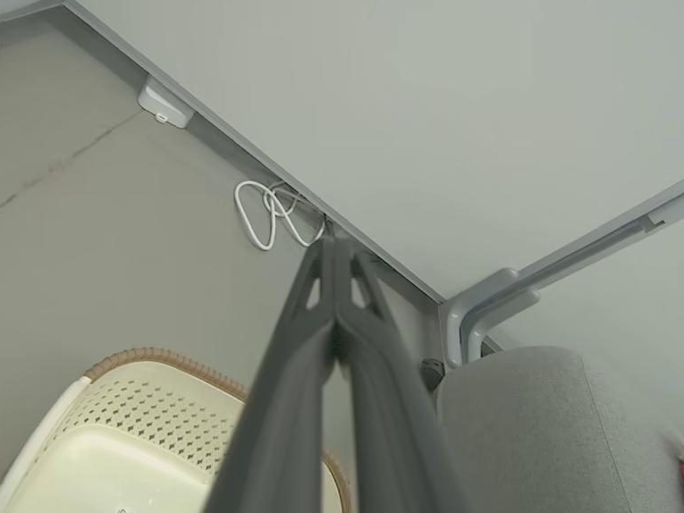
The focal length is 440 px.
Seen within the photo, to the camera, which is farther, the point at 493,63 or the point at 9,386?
the point at 493,63

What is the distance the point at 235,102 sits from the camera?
73.8 cm

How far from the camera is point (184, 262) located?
2.164 ft

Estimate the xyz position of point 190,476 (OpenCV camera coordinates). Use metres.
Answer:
(-0.166, 0.241, 0.495)

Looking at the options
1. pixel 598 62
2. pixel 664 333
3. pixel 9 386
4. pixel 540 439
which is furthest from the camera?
pixel 664 333

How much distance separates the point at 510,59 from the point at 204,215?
0.54m

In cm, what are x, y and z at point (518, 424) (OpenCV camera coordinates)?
(22.6, 21.6, 57.2)

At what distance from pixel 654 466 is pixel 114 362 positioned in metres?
0.58

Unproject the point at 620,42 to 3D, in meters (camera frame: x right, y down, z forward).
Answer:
(0.397, -0.305, 0.585)

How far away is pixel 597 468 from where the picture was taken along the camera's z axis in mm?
486

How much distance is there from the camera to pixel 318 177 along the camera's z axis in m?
0.81

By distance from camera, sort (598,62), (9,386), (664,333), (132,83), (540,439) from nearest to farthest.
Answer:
(9,386), (540,439), (598,62), (132,83), (664,333)

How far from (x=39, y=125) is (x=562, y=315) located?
1023 millimetres

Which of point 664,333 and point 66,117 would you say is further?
point 664,333

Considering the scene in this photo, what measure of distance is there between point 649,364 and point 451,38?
867 millimetres

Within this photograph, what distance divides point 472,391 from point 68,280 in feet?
1.86

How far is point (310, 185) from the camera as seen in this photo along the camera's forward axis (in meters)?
0.83

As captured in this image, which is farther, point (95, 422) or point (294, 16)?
point (294, 16)

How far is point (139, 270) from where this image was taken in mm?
601

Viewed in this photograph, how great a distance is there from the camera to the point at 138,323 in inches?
22.23

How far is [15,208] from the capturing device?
0.53m

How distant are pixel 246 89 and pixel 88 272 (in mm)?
380

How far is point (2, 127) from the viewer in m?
0.56
